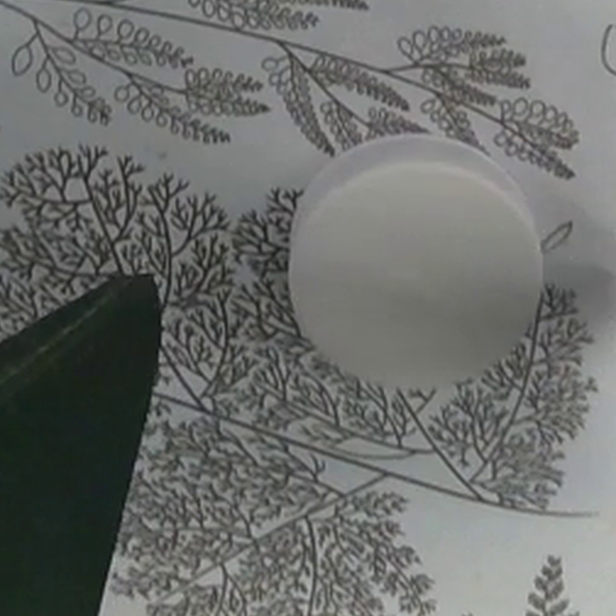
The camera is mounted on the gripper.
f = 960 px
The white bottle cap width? About 3.8 centimeters, judging by the image.
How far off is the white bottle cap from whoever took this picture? Close to 14.7 centimeters.
